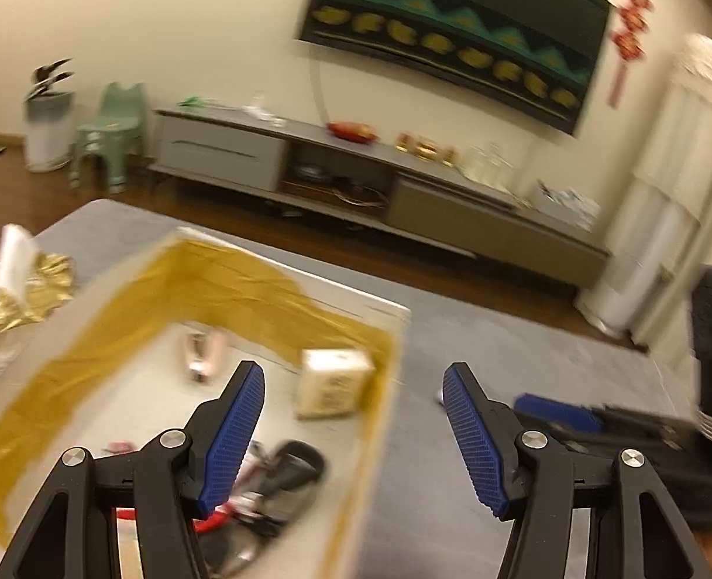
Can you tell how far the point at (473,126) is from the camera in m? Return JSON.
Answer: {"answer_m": 1.56}
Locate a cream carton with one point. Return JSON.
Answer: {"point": [332, 383]}
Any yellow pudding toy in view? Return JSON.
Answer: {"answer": false}
